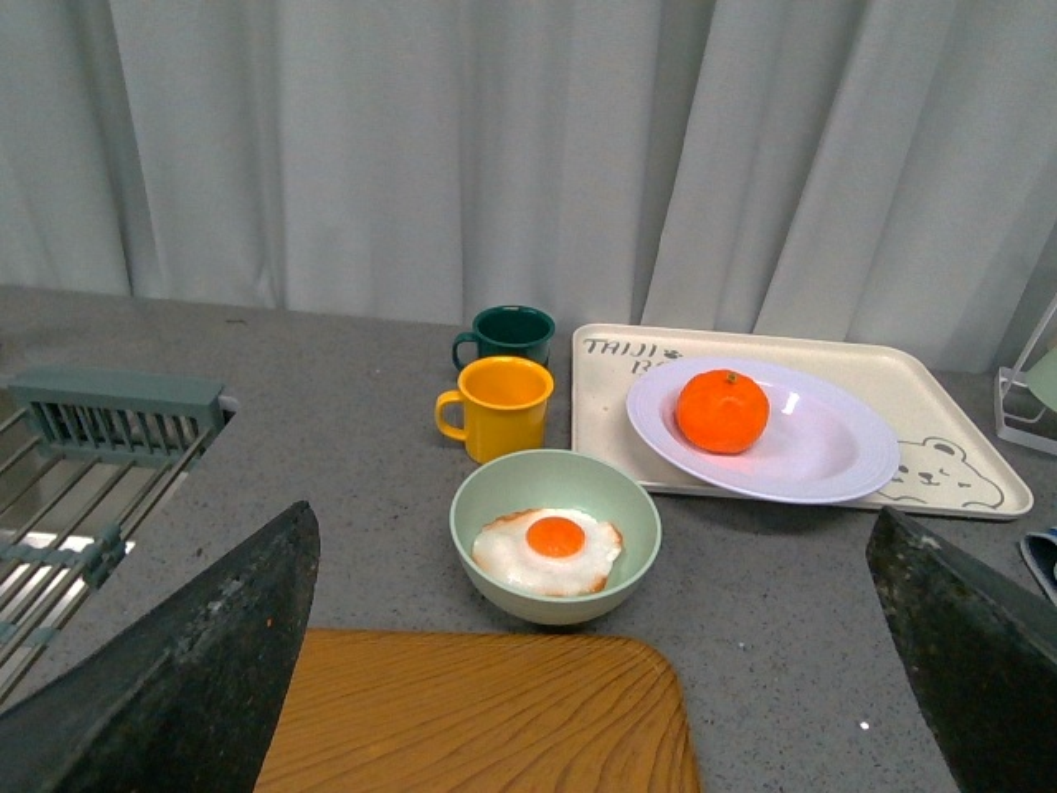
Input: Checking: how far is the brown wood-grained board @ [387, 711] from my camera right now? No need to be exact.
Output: 14 in
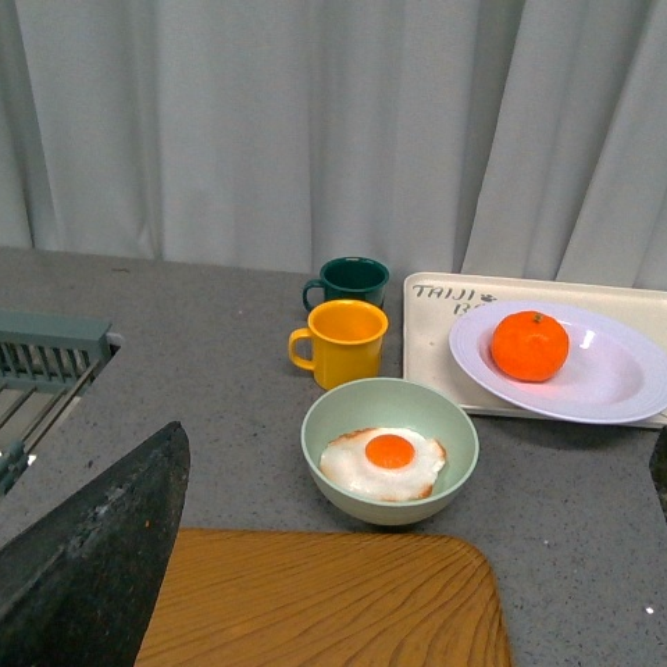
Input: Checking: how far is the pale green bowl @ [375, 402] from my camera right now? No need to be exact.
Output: 19 in
